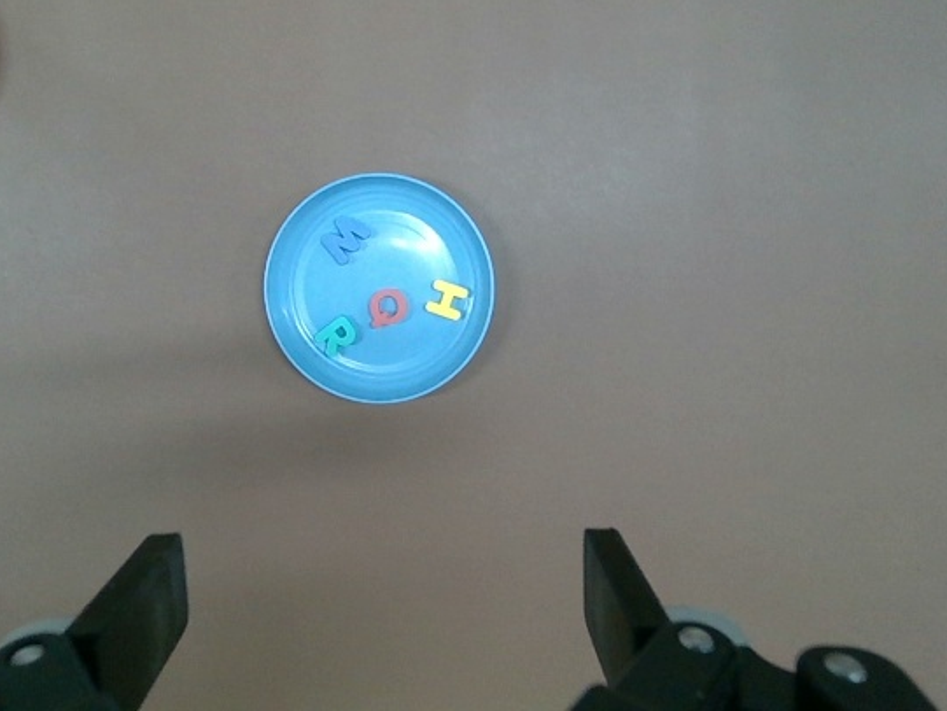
Getting the fingertips onto the blue plate near (378, 277) requires moving 3.1 centimetres left, 2.3 centimetres up and 44.1 centimetres forward.
